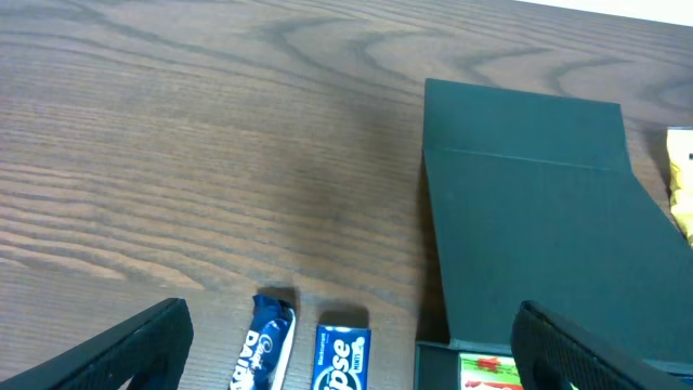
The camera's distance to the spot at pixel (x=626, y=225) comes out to two hundred seventy-five millimetres.
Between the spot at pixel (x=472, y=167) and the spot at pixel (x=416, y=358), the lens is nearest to the spot at pixel (x=416, y=358).
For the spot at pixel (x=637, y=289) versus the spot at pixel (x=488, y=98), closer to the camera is the spot at pixel (x=637, y=289).
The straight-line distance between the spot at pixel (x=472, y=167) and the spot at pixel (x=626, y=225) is one hundred twenty-six millimetres.
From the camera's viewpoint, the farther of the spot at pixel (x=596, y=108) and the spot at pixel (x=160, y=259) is the spot at pixel (x=596, y=108).
